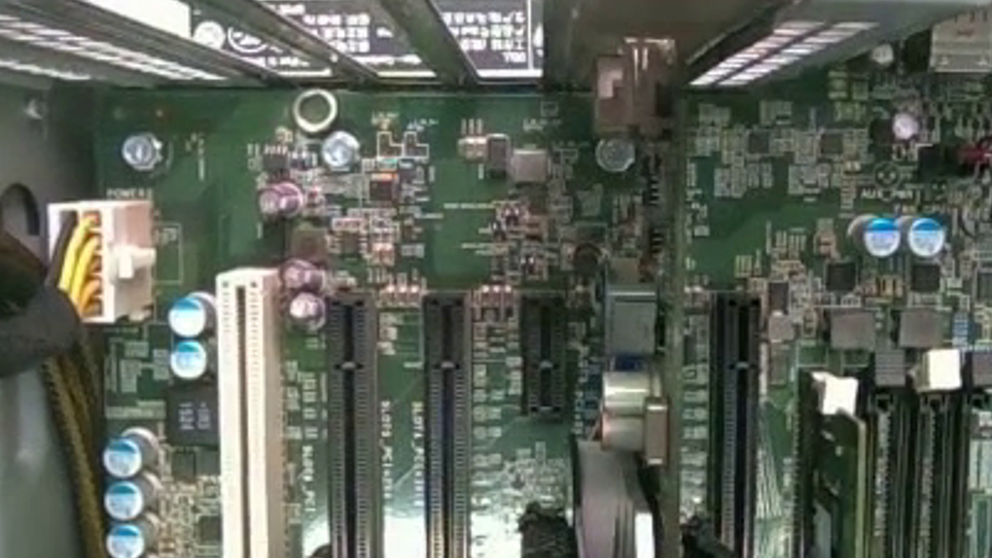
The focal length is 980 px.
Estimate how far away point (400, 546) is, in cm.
21.3
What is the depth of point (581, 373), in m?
0.212
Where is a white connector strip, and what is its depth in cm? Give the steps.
Pixel: (246, 293)
Endpoints: (222, 469), (284, 467)
Span in the image = √((284 - 222)² + (469 - 467)²) = 62 px
Real span ≈ 1.3 cm
Depth = focal length × real span / span in the image = 980 × 1.3 / 62 = 20.5 cm
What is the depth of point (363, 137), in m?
0.208
